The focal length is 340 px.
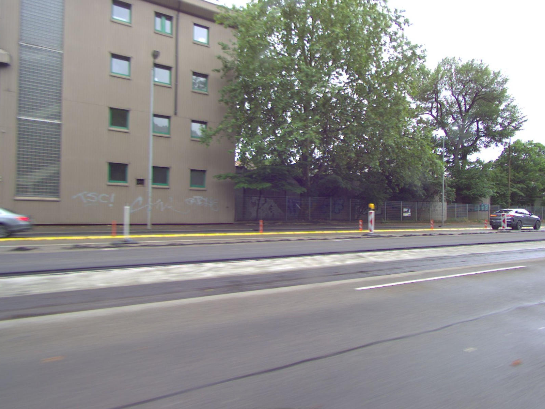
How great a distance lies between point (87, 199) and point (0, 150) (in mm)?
5342

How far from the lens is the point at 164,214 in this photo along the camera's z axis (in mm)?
25304

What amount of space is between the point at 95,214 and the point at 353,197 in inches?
963

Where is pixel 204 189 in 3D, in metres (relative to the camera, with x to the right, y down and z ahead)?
(-5.38, -1.15, 26.75)

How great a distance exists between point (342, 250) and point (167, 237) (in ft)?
23.5

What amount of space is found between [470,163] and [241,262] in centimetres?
4666

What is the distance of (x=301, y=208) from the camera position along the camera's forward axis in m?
32.2

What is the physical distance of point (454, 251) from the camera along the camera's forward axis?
11.5m

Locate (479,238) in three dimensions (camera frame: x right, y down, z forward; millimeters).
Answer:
(9651, 1533, 15217)

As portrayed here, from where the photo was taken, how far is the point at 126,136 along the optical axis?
2419 cm

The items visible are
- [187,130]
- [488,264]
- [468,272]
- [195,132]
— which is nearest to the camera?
[468,272]

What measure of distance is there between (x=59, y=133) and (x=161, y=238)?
14.2 meters

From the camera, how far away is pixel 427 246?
491 inches

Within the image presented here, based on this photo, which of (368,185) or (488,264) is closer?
(488,264)

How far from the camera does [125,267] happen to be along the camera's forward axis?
25.9 feet

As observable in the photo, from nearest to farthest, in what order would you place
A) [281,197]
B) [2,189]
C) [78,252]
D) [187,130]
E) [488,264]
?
[488,264] → [78,252] → [2,189] → [187,130] → [281,197]

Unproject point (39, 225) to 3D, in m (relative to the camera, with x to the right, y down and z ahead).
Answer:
(-10.92, 0.96, 16.22)

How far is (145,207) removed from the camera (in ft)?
81.1

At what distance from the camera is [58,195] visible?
22267 millimetres

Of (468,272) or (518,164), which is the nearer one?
(468,272)

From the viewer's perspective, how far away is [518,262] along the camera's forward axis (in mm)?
9059

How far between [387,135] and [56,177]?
23.1 meters

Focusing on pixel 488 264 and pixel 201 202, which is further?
pixel 201 202
